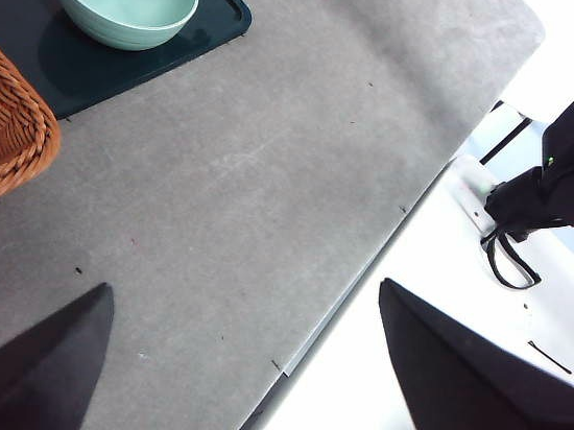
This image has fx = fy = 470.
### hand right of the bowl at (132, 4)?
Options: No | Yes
Yes

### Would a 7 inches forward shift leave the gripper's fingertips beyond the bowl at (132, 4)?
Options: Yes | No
No

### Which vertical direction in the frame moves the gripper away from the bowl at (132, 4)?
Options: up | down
down

